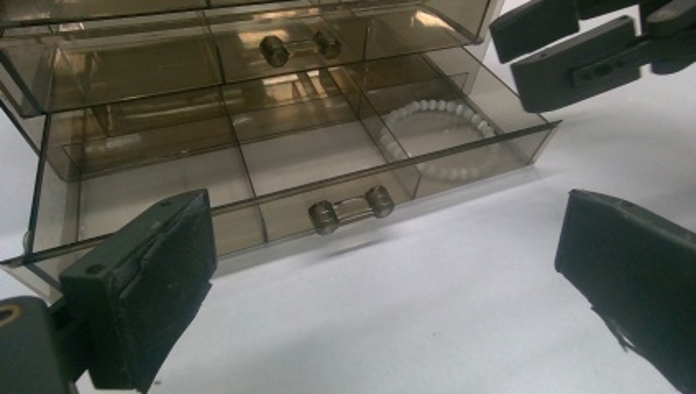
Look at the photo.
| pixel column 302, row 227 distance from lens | 0.156 meters |
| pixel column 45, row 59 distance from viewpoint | 0.137 meters |
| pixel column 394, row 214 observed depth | 0.173 meters |
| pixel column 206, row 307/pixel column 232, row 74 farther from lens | pixel column 232, row 74 |
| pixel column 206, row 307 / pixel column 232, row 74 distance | 0.103 meters |
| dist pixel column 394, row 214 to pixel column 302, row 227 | 0.046 meters |
